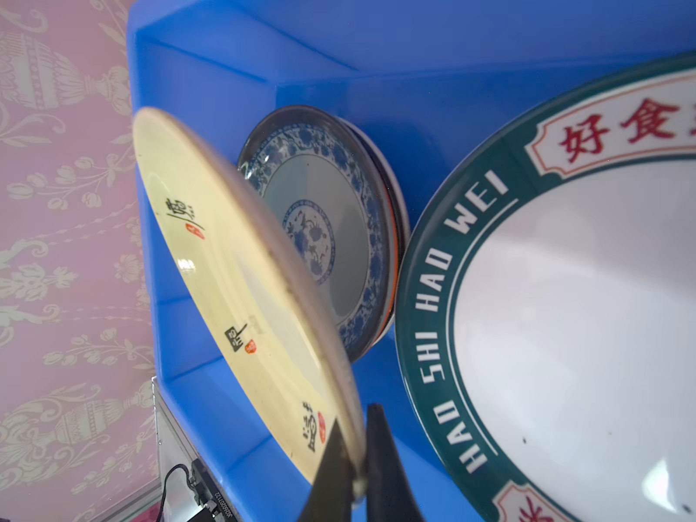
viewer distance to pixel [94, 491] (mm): 640
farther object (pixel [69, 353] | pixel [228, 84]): pixel [69, 353]
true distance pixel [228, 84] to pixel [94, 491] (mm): 840
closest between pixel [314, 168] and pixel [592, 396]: pixel [592, 396]
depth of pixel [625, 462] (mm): 108
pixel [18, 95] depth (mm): 392
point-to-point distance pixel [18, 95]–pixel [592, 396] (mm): 645
